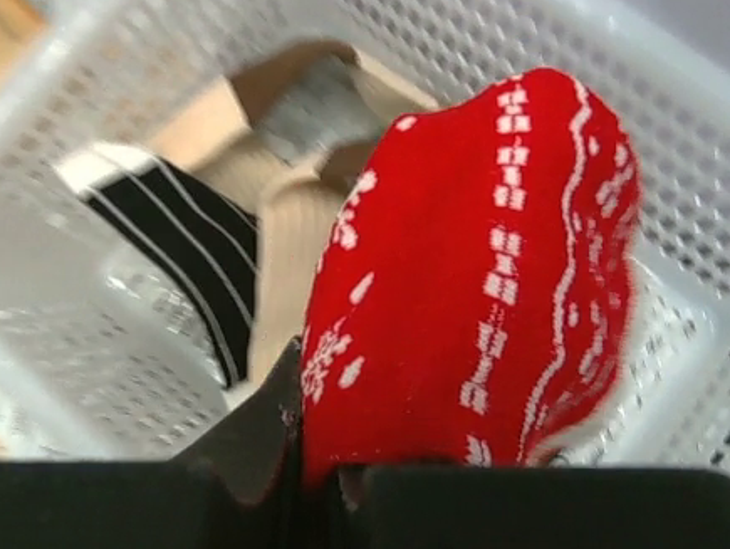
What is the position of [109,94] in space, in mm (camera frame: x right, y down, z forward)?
(-114, -80, 287)

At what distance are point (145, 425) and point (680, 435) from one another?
0.25 m

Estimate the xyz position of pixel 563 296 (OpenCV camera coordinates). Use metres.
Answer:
(0.029, 0.003, 0.099)

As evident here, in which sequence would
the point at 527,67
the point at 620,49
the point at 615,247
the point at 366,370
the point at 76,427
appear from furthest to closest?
the point at 527,67
the point at 620,49
the point at 76,427
the point at 615,247
the point at 366,370

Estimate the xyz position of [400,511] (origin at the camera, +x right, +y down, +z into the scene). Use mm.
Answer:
(2, 12, 33)

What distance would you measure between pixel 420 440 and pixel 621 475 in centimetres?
5.6

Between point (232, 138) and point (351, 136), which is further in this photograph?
point (351, 136)

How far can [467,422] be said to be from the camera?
92 millimetres

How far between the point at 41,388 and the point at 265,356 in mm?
92

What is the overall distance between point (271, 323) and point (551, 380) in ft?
0.64

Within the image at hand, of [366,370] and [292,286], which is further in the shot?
[292,286]

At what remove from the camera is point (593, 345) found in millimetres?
106

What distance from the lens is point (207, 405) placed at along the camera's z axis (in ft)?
1.06

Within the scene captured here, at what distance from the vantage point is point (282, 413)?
9.8 centimetres

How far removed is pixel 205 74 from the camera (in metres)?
0.33

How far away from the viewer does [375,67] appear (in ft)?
1.00

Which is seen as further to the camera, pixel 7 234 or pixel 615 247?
pixel 7 234

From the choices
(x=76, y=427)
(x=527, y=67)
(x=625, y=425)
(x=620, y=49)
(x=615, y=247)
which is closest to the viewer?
(x=615, y=247)

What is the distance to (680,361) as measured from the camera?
34.2cm

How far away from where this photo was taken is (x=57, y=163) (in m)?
0.28

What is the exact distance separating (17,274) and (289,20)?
18.9cm

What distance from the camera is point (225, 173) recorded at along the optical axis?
32.2 centimetres
